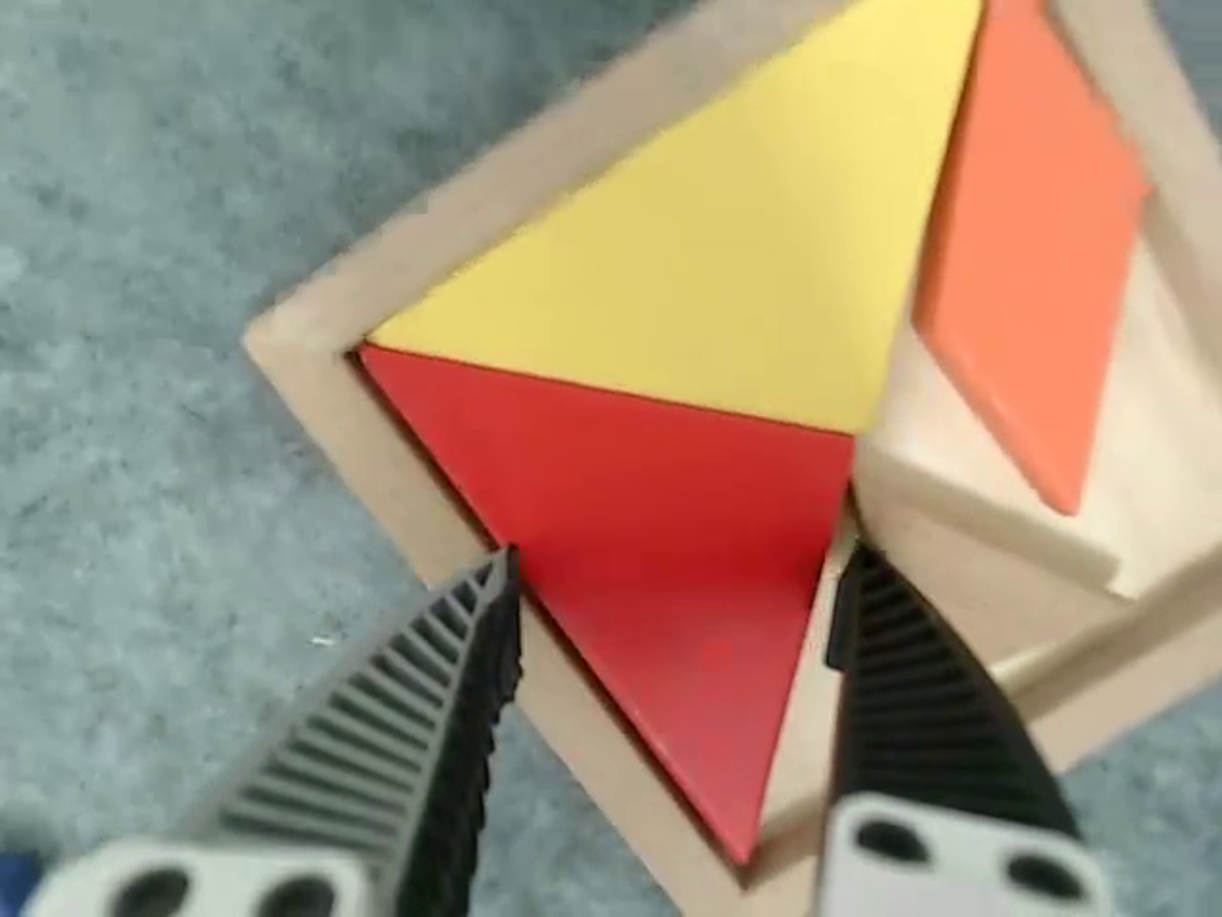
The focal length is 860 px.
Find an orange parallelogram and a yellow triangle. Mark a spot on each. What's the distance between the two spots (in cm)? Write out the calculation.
Orange parallelogram: at (1032, 251), depth ≈ 11.5 cm
Yellow triangle: at (726, 287), depth ≈ 11.4 cm
Gap in the image plane ≈ 4.1 cm
Depth gap = 11.5 − 11.4 = 0.1 cm
Straight-line distance = √(gap in the image plane² + depth gap²) = √(4.1² + 0.1²) = 4.1 cm
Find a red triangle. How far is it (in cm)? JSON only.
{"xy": [650, 518], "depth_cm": 12.1}
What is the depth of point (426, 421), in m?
0.117
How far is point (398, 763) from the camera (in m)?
0.087
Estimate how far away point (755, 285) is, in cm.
11.4
